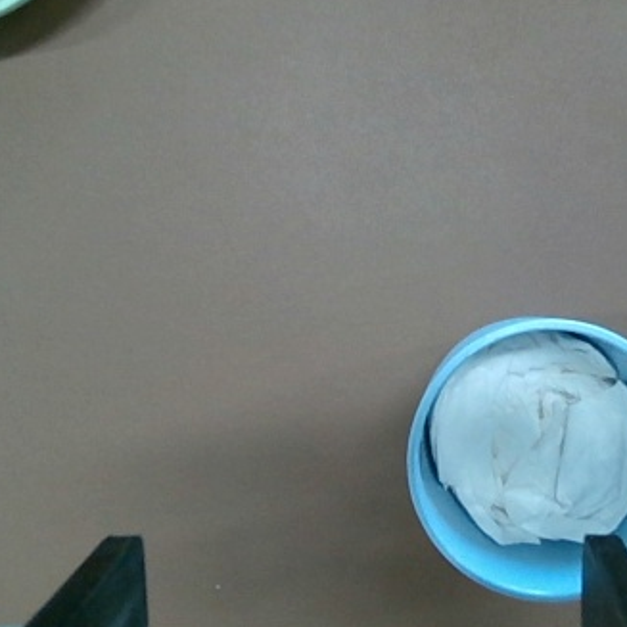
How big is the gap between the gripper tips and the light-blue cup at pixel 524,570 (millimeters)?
72
